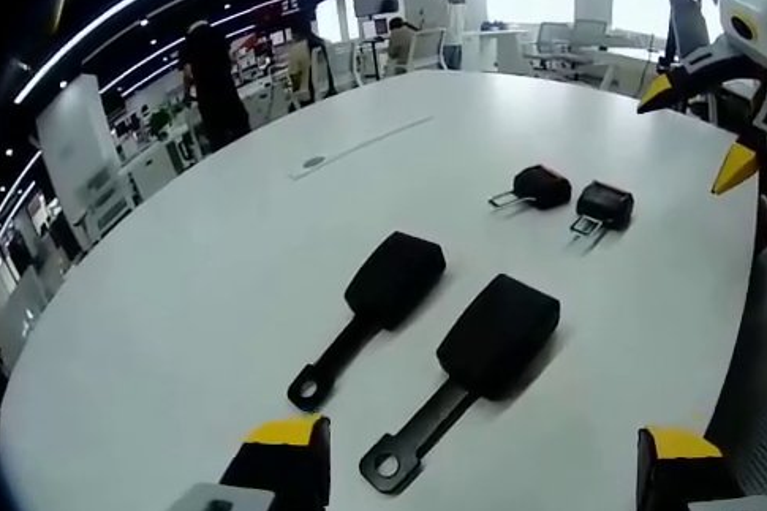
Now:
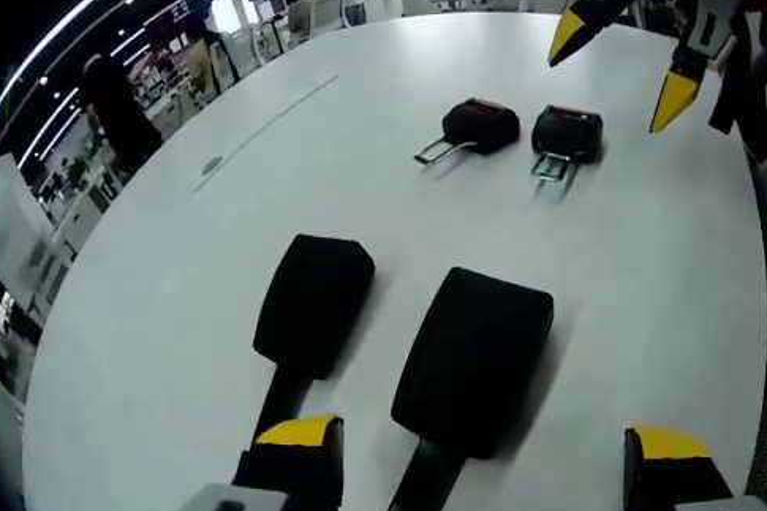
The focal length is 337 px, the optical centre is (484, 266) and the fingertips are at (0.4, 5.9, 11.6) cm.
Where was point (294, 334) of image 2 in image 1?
[376, 296]
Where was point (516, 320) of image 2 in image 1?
[532, 311]
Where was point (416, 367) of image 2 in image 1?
[461, 326]
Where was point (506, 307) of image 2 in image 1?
[528, 303]
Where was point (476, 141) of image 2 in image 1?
[536, 198]
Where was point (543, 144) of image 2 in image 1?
[584, 209]
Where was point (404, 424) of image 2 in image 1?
[441, 363]
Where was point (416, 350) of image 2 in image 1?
[464, 317]
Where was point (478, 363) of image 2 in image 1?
[501, 330]
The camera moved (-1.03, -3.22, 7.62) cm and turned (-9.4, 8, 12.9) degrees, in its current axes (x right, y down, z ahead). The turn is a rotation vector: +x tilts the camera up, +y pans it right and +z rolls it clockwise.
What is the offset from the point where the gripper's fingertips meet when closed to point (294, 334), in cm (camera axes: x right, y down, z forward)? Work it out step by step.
Match in image 1: (376, 296)
Lens distortion: too large to triangulate
Estimated depth ≈ 14.9 cm
Right of the camera ≈ -9.6 cm
Down from the camera ≈ 3.5 cm
From the fingertips = (right, down, depth) - fingertips = (-9.6, 3.5, 14.9) - (0.4, 5.9, 11.6) = (-10.0, -2.4, 3.3) cm
Between the fingers? no
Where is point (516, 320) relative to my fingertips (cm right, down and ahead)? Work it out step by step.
Match in image 1: (532, 311)
Lens distortion: small
With the camera's turn undone = (532, 311) rotated by (9.4, -8, -12.9) degrees = (487, 249)
Parallax in y = 249 - 320 = -71 px
Pixels from centre = 249 - 266 = -17 px
Depth = (focal length · move down - pixels from centre · move ahead) / parallax = (337 · (-3.22) - (-17) · 7.62) / (-71) = (-1085.14 - (-129.54)) / (-71) = -955.6 / (-71) = 13.5 cm
Right of the camera = (x - centre x) · depth / focal length = (516 - 484) · 13.5 / 337 = 1.3 cm
Down from the camera = (y - centre y) · depth / focal length = (320 - 266) · 13.5 / 337 = 2.2 cm
From the fingertips = (right, down, depth) - fingertips = (1.3, 2.2, 13.5) - (0.4, 5.9, 11.6) = (0.9, -3.7, 1.9) cm
Between the fingers? no
